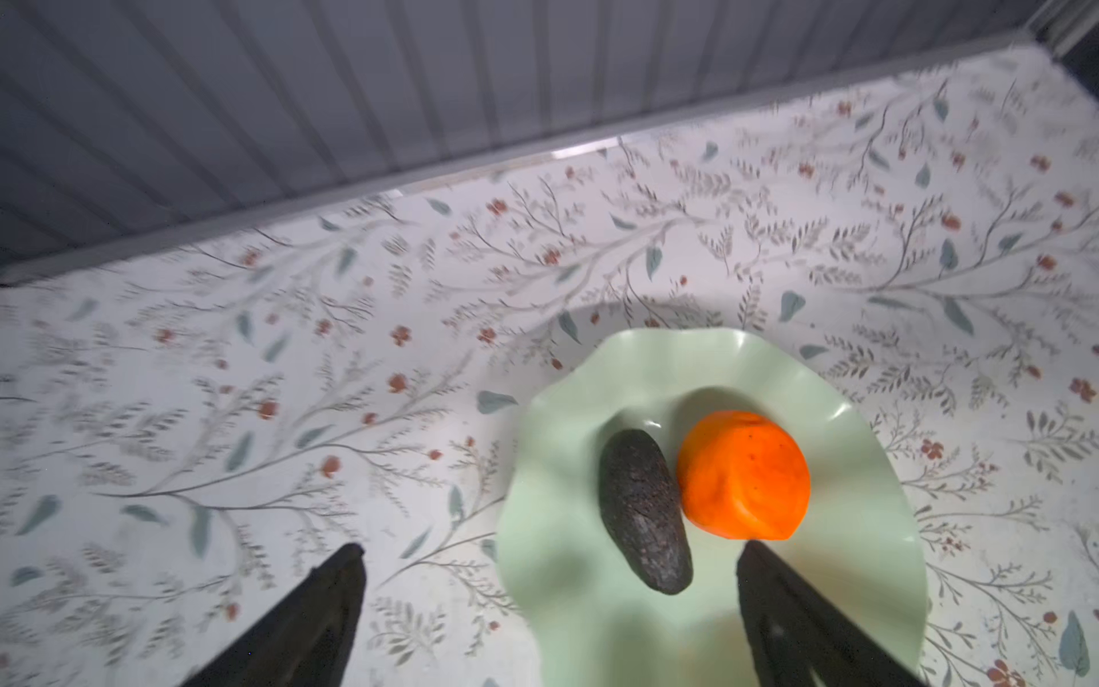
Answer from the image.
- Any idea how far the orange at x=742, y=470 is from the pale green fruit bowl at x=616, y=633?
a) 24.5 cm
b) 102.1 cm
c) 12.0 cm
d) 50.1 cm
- c
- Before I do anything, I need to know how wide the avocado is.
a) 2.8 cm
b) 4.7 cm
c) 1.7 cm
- b
